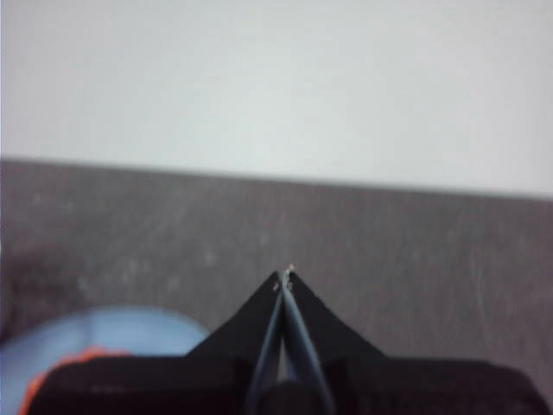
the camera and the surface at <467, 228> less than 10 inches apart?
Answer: Nope
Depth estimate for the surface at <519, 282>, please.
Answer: 18.8 inches
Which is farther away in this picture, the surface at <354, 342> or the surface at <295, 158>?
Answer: The surface at <295, 158>
